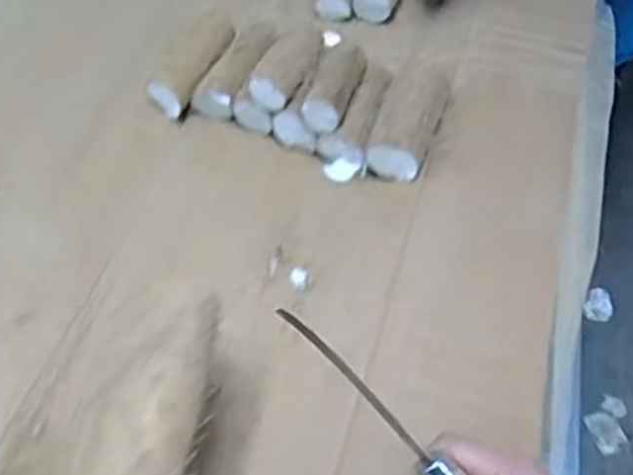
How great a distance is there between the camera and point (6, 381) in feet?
1.810

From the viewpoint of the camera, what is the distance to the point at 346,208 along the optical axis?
0.657 metres

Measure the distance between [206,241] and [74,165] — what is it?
0.157 m

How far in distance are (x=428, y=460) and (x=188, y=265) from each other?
315 millimetres

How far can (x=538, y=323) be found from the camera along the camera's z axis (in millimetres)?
562

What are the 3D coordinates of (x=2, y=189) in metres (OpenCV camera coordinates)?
(-0.287, -0.044, 0.657)

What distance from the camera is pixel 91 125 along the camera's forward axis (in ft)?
2.315

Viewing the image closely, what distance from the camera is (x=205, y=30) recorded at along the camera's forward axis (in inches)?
28.63

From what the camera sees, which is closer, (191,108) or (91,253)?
(91,253)

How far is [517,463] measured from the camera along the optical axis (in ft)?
1.216

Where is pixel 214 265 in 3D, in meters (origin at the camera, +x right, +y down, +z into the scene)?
(-0.088, 0.024, 0.623)

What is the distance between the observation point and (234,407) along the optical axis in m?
0.543

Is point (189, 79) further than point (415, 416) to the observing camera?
Yes

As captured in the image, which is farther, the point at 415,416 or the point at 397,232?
the point at 397,232

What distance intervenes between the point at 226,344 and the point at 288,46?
283 mm

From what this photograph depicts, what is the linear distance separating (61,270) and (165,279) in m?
0.088

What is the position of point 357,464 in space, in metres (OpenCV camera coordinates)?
(0.028, 0.153, 0.487)

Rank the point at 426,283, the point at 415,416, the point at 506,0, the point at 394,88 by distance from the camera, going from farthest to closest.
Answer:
the point at 506,0 → the point at 394,88 → the point at 426,283 → the point at 415,416

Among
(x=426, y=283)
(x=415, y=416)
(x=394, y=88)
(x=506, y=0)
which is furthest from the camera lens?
(x=506, y=0)

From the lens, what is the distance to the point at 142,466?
34.3 cm

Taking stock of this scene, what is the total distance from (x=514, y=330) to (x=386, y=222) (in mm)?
144

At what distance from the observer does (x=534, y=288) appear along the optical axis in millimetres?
584

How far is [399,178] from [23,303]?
1.110 ft
